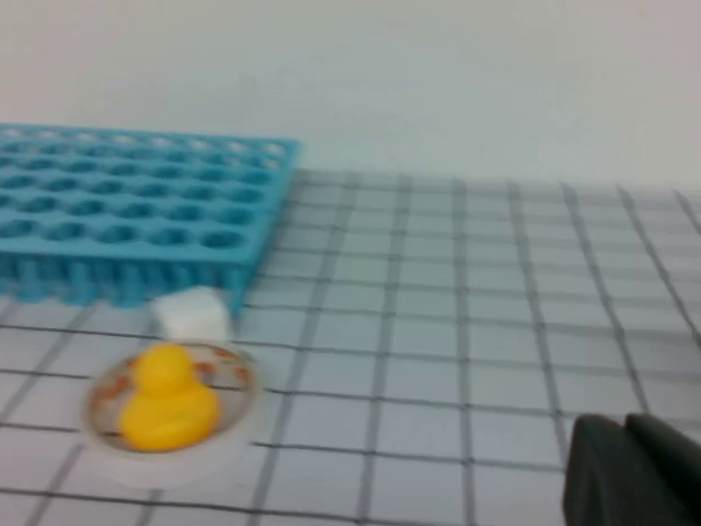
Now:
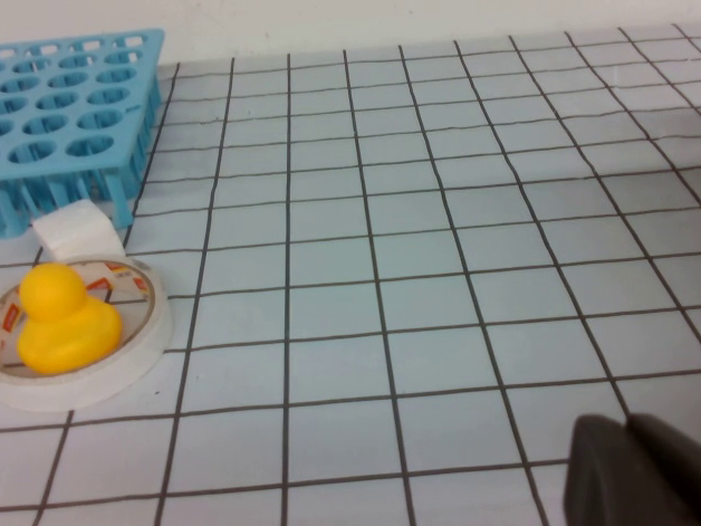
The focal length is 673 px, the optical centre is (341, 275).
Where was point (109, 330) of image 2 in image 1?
[208, 415]
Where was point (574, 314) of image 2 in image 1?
hidden
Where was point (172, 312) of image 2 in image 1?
[265, 405]
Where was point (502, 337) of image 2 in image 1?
hidden
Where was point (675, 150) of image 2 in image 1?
out of view
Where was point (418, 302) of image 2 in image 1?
[504, 437]
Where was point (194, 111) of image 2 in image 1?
[313, 215]
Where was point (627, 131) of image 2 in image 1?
out of view
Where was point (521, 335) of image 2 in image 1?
hidden
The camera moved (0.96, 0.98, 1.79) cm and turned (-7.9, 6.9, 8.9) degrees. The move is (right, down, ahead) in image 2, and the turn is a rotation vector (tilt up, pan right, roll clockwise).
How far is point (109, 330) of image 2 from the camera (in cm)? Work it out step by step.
In image 1: (208, 415)
Lens distortion: small
Corrected for the turn = (208, 415) rotated by (7.9, -6.9, -8.9) degrees = (142, 348)
Shift in x = 142 - 109 = 33 px
Pixels from centre = 142 - 341 = -199 px
Depth = (focal length * move right - pixels from centre * move ahead) / shift = (673 * 0.96 - (-199) * 1.79) / 33 = (646.08 - (-356.21)) / 33 = 1002.29 / 33 = 30.4 cm
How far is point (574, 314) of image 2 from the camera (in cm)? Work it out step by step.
In image 1: hidden, so can't triangulate
Estimated depth ≈ 32.8 cm
